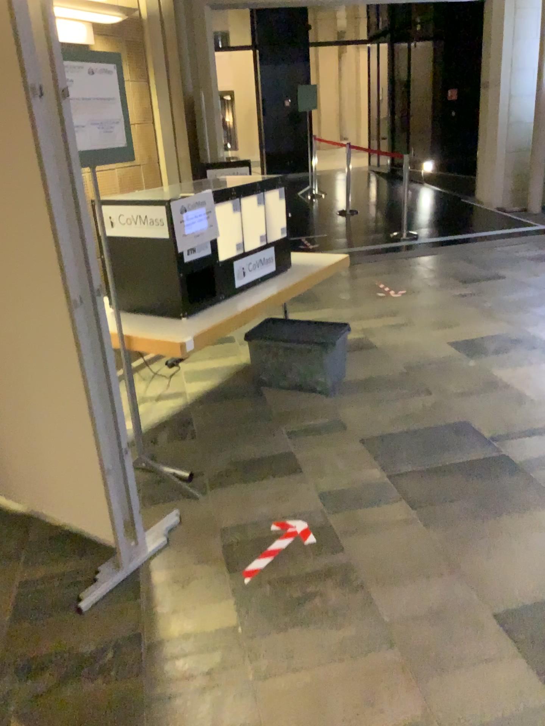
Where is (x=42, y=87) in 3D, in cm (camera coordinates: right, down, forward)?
(-66, -78, 176)

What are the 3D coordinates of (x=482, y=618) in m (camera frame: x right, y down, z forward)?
(0.67, 0.84, 1.92)

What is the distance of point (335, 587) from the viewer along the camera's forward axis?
2.10 m

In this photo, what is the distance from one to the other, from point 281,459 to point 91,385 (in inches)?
46.7

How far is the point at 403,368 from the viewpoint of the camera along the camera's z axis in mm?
3846

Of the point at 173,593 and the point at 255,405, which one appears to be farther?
the point at 255,405

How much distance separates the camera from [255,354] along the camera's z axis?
371 centimetres

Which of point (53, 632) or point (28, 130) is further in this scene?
point (53, 632)

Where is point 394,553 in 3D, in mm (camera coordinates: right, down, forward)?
(456, 734, 2246)

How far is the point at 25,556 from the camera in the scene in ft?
7.77

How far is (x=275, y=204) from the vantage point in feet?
10.9

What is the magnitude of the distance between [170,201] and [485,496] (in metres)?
1.84

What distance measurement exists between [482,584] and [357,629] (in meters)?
0.48

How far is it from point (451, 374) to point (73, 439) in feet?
7.88

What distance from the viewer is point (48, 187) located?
1762mm

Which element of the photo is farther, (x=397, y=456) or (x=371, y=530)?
(x=397, y=456)

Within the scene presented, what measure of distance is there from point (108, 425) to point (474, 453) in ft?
5.59

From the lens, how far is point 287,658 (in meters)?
1.84

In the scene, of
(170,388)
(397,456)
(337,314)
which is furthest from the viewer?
(337,314)

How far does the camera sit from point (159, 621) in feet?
6.57

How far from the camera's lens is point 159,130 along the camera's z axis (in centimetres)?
410

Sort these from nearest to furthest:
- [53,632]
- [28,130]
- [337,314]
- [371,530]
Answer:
[28,130], [53,632], [371,530], [337,314]

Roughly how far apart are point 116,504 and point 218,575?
17.7 inches
